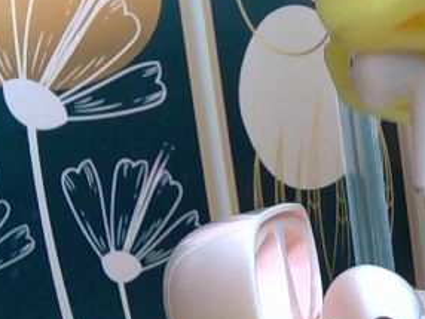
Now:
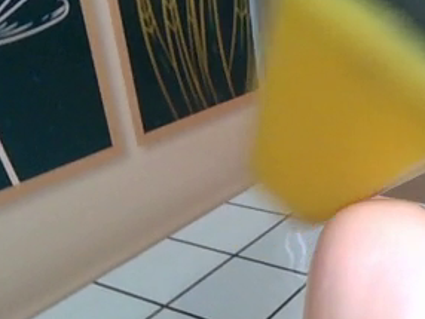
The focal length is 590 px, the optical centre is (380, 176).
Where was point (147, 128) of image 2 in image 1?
out of view
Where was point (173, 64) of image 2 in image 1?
hidden
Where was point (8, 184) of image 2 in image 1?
out of view
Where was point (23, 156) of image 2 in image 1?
out of view
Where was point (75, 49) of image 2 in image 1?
hidden
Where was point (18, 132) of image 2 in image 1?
out of view
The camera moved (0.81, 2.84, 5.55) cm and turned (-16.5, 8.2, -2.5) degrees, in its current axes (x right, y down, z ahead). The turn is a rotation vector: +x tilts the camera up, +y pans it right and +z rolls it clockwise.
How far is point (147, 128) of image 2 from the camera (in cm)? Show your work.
Match in image 1: out of view, so can't triangulate
Depth ≈ 66.0 cm
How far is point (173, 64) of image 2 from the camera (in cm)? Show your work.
Match in image 1: hidden, so can't triangulate
Depth ≈ 68.1 cm
